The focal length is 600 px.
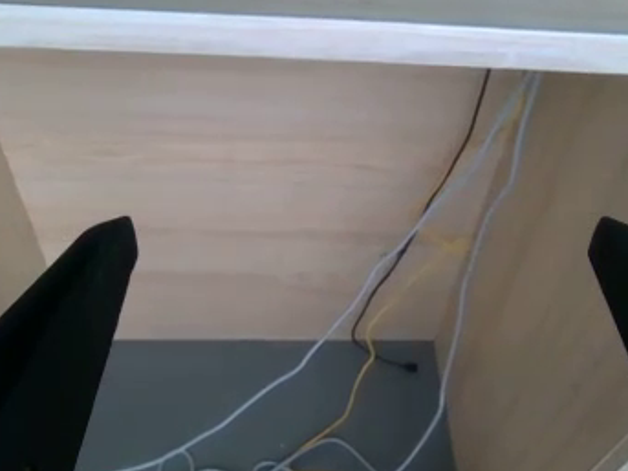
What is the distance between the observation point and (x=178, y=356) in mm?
1192

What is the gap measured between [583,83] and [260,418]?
789 millimetres

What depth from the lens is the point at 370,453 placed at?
1.09 metres

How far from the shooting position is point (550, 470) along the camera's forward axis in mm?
747

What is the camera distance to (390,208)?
98.7 cm

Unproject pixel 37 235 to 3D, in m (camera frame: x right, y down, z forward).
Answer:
(-0.463, 0.002, 1.013)

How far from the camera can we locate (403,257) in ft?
3.49

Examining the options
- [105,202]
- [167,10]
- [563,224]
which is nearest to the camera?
[167,10]

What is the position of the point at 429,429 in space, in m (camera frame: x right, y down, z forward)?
(0.219, 0.372, 1.126)

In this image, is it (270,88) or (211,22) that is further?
(270,88)

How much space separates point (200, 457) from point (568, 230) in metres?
0.74

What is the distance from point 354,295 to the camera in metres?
1.14

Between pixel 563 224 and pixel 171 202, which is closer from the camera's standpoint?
pixel 563 224

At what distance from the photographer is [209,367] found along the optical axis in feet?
3.87

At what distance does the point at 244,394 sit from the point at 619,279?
1090mm

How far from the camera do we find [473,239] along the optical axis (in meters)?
1.03

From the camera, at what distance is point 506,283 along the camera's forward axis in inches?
34.99

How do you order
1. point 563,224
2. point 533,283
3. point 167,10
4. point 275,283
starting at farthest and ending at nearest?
point 275,283, point 533,283, point 563,224, point 167,10

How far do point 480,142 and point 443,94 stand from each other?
0.310 feet

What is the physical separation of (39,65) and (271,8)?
2.148ft

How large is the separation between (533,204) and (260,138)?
39.6 centimetres

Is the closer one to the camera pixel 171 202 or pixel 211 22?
pixel 211 22

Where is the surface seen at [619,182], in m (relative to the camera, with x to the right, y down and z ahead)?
(0.318, -0.054, 0.621)
